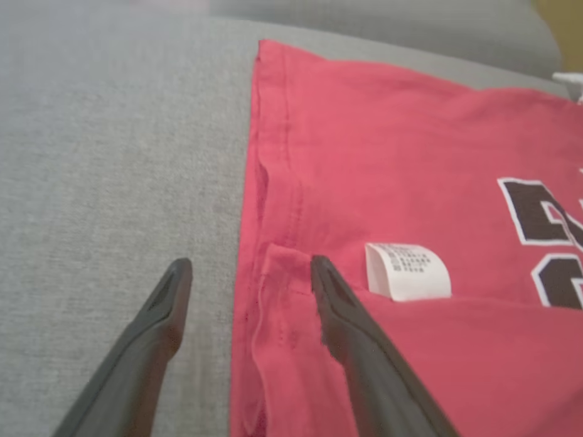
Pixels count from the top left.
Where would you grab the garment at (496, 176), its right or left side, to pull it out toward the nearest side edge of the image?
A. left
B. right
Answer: B. right
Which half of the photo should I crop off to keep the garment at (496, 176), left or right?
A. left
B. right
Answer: A. left
